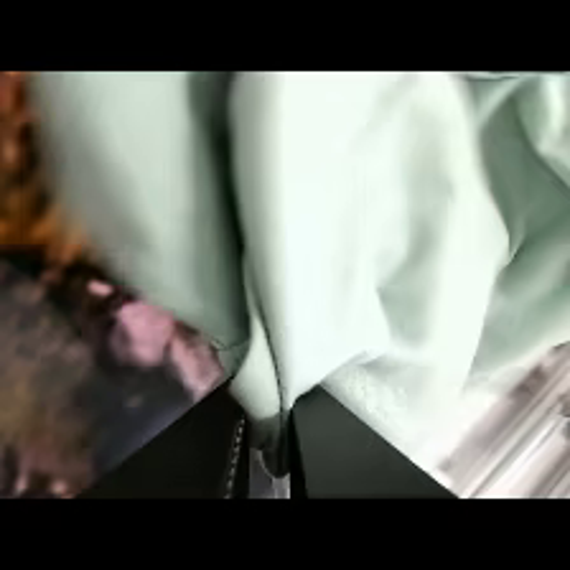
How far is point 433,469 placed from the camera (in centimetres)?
43.8

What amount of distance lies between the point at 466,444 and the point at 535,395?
0.095 m

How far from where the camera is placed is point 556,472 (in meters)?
0.567

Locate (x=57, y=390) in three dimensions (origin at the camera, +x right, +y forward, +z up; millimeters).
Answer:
(-80, 235, -37)

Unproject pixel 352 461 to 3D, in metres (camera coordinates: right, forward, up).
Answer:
(0.016, 0.114, -0.031)

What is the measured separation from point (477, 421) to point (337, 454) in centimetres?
37.6

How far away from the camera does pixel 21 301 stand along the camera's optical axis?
0.712ft

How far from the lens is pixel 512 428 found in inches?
19.46

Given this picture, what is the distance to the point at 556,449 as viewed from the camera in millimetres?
547

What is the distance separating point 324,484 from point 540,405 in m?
0.463

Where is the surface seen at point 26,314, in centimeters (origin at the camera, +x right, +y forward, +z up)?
(-8.6, 21.9, -0.7)

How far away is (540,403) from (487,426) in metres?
0.076

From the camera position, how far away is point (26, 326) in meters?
0.221

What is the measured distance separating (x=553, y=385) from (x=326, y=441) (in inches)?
18.25

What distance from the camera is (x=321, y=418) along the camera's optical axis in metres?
0.131

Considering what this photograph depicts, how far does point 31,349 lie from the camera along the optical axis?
0.738 feet

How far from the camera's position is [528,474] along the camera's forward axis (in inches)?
20.89
